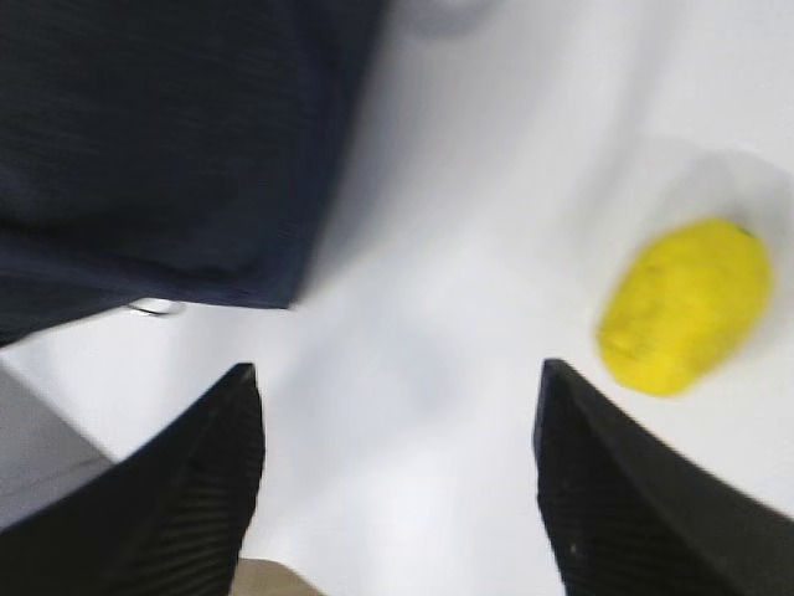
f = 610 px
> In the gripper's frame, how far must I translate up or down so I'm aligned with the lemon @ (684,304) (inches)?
down 0.9 in
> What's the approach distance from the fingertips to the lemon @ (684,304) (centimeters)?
roughly 8.6 cm
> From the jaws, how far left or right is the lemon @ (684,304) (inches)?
right 4.0 in
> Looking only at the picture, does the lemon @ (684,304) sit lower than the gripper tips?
no
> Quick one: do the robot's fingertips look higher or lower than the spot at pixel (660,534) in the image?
higher
